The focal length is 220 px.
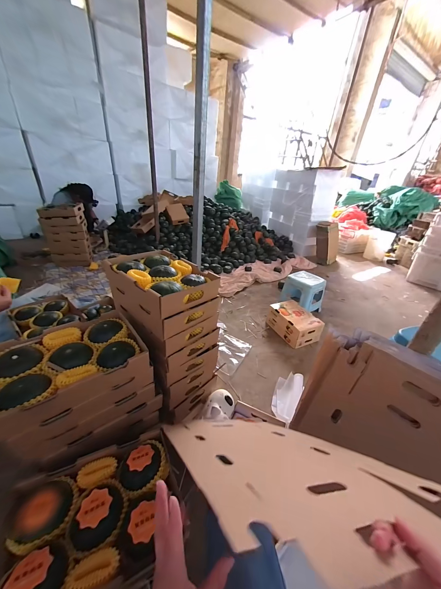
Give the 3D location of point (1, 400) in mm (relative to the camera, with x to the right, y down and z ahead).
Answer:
(-433, 209, 427)

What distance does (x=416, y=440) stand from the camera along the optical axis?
19.93 inches

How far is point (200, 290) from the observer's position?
2.104 ft

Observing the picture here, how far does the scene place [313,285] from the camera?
5.224 feet

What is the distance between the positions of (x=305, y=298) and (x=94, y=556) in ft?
5.020

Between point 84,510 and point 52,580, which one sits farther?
point 84,510

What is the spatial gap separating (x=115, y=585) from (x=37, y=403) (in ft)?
1.090

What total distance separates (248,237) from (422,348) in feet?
7.743

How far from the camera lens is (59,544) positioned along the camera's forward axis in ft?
1.296

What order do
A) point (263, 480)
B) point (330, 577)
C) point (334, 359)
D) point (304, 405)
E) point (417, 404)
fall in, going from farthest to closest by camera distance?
point (304, 405) → point (334, 359) → point (417, 404) → point (263, 480) → point (330, 577)

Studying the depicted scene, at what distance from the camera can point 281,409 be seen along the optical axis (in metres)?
1.007

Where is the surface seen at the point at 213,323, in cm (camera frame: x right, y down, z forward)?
(-2.5, 9.8, 73.9)

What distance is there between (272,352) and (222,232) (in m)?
1.806

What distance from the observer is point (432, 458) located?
19.09 inches

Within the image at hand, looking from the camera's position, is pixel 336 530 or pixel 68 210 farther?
pixel 68 210

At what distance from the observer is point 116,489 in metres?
0.468

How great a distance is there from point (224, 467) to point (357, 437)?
45.6cm

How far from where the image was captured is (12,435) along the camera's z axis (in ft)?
1.365

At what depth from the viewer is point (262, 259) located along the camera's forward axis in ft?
8.855

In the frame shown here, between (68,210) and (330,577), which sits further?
(68,210)

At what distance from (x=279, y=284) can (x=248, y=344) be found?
0.942m

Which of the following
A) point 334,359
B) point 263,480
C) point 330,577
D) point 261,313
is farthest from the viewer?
point 261,313

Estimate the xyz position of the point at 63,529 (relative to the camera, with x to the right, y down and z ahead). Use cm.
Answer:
(-30.7, 45.8, 42.1)
